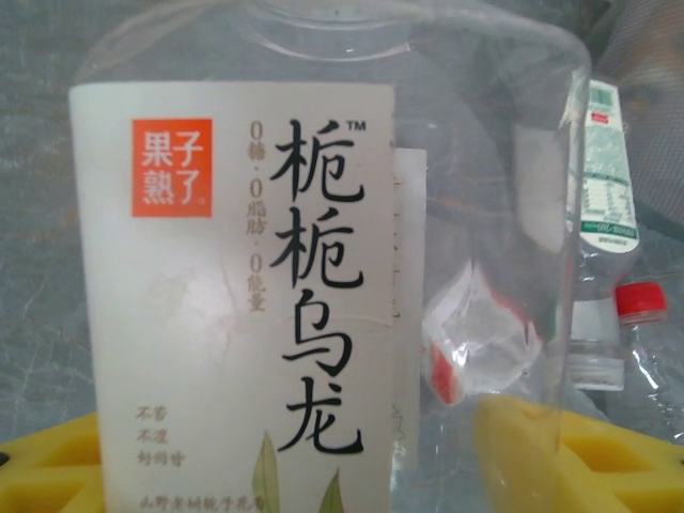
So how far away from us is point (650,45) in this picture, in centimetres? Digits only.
26.9
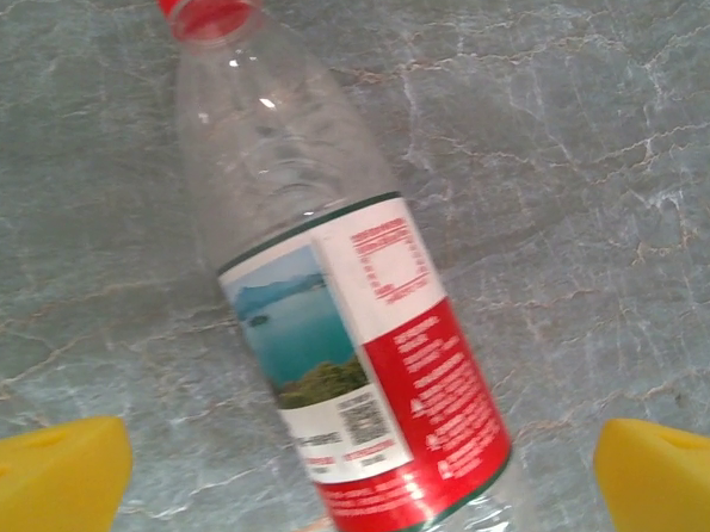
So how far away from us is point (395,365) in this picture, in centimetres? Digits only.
13.1
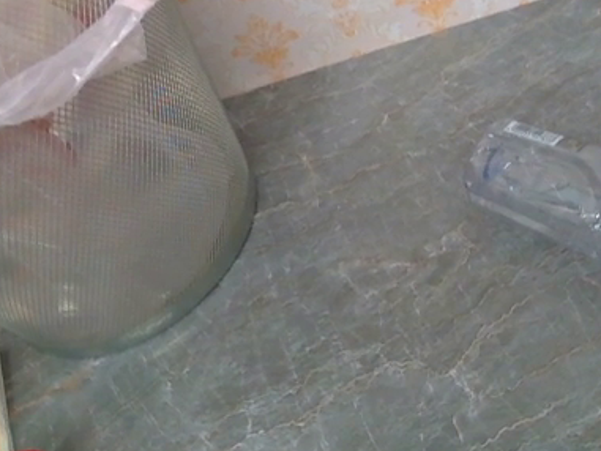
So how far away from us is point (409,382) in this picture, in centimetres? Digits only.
33.1
